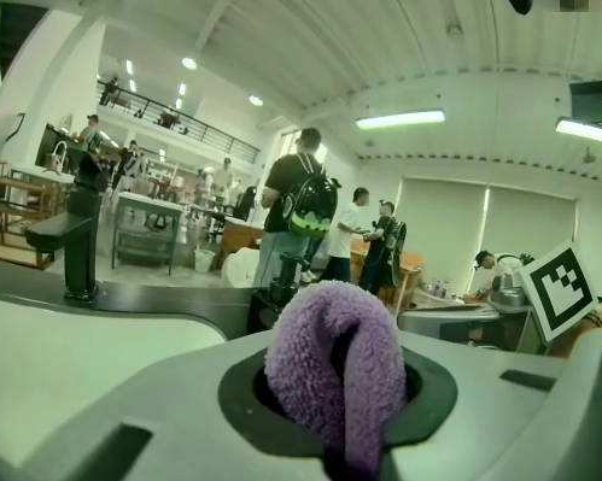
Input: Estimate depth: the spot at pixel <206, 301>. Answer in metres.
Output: 0.34 metres.
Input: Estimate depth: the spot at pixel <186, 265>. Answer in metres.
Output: 2.33 metres.
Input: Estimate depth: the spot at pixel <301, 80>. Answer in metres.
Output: 2.12 metres.
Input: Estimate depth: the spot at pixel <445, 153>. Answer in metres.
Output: 2.57 metres.
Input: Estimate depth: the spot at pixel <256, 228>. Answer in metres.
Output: 2.47 metres.
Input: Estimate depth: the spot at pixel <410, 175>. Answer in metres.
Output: 3.30 metres.
